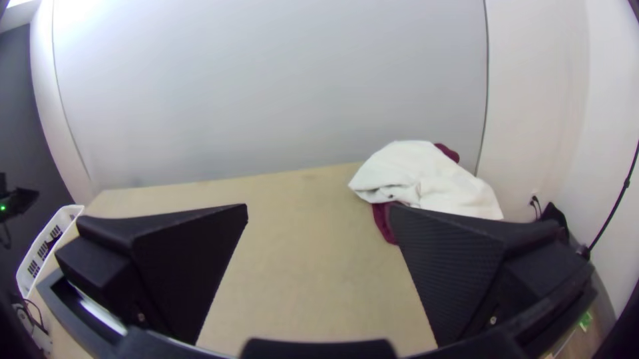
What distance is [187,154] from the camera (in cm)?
69.4

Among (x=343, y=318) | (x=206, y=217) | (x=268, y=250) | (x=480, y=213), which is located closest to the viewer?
(x=206, y=217)

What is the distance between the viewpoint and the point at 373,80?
60.0cm

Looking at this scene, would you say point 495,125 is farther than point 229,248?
Yes

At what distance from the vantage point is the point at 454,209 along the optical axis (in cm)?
29.0

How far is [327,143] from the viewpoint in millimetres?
683

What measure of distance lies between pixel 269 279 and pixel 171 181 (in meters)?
0.668

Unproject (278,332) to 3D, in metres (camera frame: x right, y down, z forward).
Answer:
(-0.053, 0.232, 0.224)

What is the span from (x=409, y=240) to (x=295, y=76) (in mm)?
573

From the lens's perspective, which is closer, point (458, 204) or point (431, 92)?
point (458, 204)

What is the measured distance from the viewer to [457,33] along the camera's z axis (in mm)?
526

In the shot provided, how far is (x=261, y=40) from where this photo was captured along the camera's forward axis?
54.5 cm

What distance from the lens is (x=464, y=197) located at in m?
0.295

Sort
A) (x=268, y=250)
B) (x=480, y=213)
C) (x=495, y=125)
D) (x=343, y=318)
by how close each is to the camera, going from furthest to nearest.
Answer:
(x=495, y=125), (x=268, y=250), (x=480, y=213), (x=343, y=318)

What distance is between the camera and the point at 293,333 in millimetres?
221

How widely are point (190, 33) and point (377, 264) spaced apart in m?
0.723

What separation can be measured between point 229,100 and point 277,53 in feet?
0.645

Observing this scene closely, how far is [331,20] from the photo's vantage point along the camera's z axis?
20.67 inches

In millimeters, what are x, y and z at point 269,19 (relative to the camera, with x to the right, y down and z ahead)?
(-132, -350, 520)

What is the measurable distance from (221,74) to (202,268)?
2.062 feet

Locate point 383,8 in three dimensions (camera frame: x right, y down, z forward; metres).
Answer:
(0.170, -0.386, 0.507)

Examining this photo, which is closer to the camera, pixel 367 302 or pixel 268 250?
pixel 367 302

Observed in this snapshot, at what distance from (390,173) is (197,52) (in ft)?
1.974
